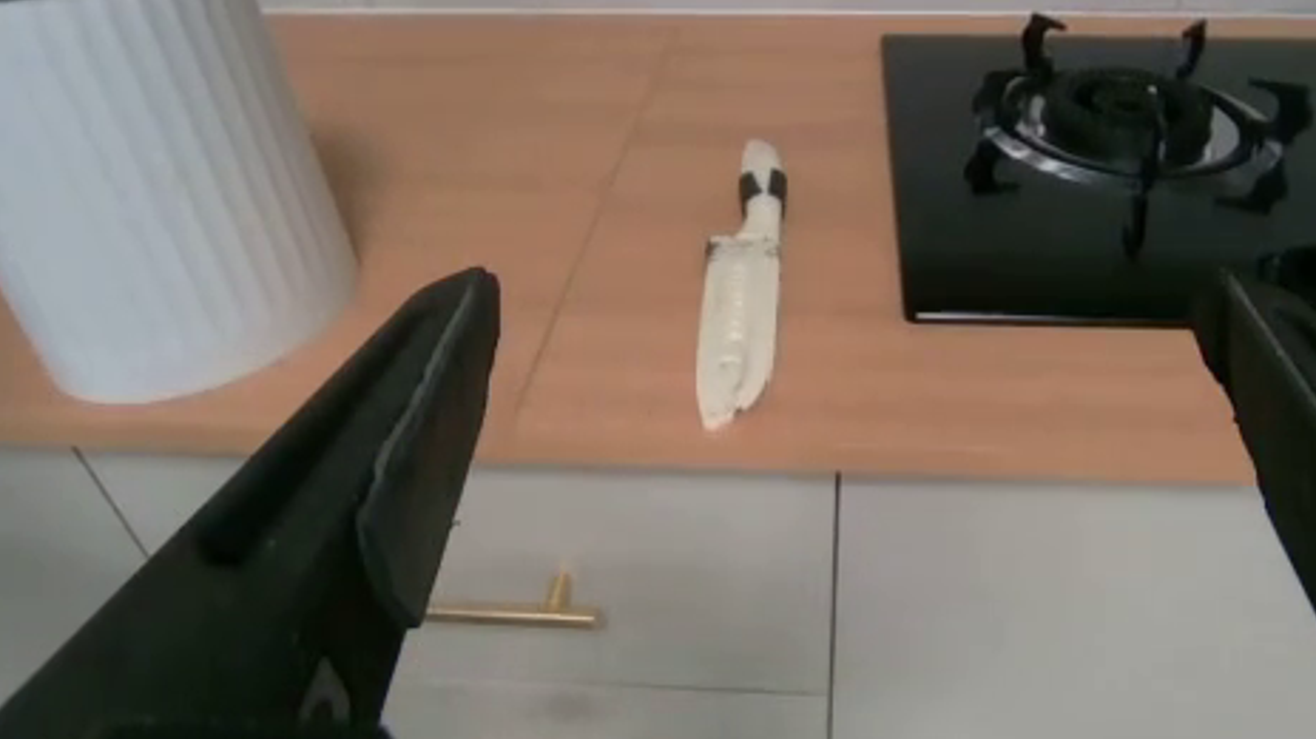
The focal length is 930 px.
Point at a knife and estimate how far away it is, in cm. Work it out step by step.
Location: (743, 294)
Edge pixels: (706, 283), (780, 289)
Apparent size = sqrt((780 - 706)^2 + (289 - 283)^2) = 74 px
True size: about 4.0 cm
Distance = focal length * true size / apparent size = 930 * 4.0 / 74 = 50.3 cm
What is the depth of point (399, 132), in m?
0.670
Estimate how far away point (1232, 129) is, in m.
0.672
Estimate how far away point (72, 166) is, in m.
0.397
